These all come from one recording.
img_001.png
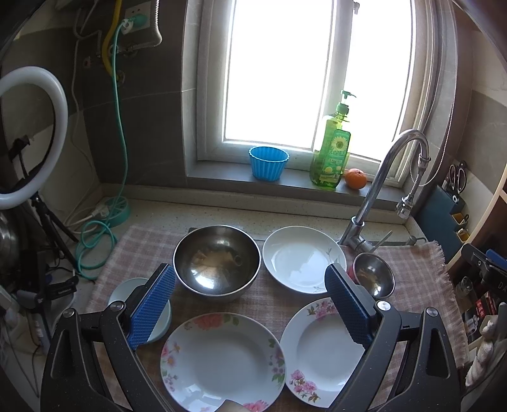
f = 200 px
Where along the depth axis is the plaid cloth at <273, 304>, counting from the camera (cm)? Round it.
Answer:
32cm
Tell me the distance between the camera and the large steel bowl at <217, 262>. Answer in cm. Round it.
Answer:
34cm
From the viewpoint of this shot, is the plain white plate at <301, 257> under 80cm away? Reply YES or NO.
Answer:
YES
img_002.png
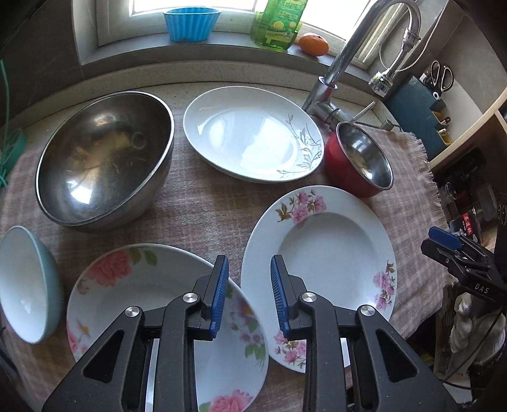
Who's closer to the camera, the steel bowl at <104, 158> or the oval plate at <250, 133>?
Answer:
The steel bowl
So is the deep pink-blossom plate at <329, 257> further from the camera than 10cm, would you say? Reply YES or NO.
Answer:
YES
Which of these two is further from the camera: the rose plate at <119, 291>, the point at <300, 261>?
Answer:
The point at <300, 261>
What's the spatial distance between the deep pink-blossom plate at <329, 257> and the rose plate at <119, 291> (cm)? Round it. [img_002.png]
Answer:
21cm
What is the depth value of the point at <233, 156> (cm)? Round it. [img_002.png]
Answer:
23cm
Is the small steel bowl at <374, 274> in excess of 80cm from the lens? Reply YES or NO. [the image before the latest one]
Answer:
NO
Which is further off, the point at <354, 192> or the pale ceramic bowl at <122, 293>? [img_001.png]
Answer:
The point at <354, 192>
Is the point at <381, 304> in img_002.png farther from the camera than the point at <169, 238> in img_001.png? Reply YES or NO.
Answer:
NO
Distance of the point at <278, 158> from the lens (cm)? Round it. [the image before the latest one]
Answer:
57cm
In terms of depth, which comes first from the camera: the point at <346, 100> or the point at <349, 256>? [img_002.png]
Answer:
The point at <349, 256>
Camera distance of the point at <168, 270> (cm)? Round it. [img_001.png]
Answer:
10cm
